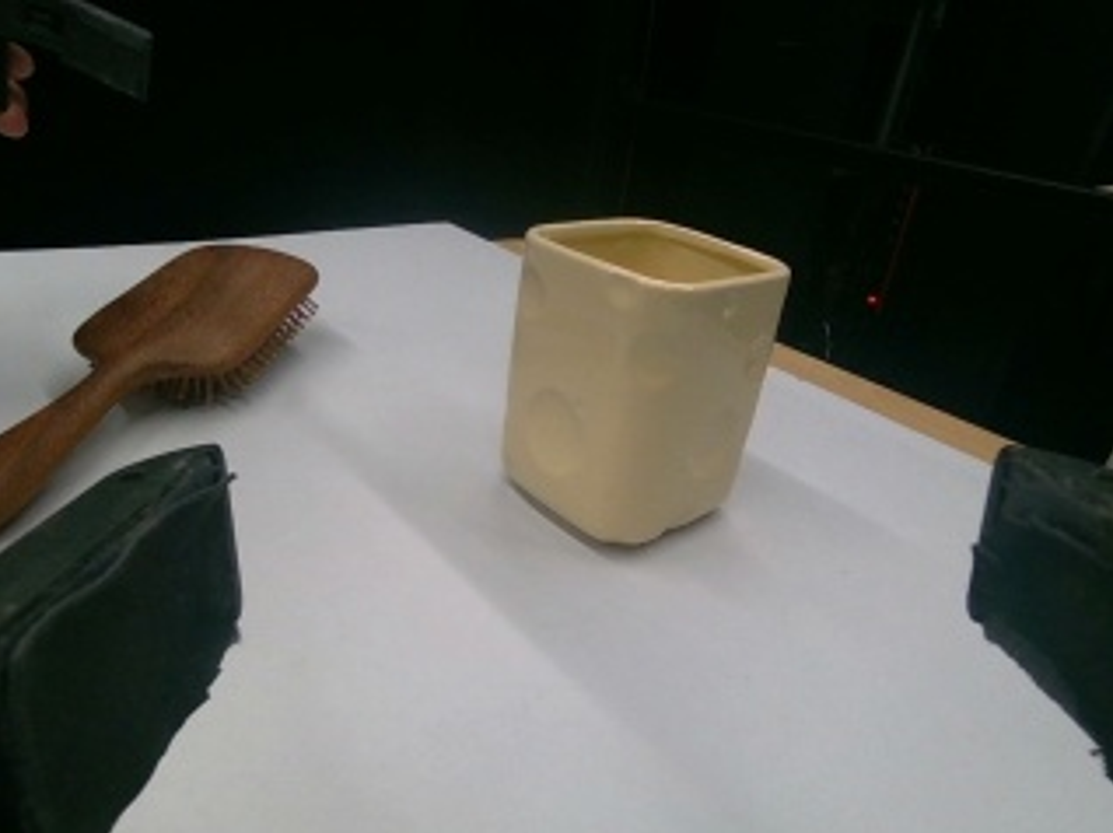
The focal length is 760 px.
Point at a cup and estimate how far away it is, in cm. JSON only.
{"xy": [638, 372], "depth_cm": 25.8}
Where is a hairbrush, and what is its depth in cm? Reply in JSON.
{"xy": [152, 369], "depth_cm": 33.1}
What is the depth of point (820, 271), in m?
1.909
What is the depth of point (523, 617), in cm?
26.0
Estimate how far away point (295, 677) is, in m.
0.226
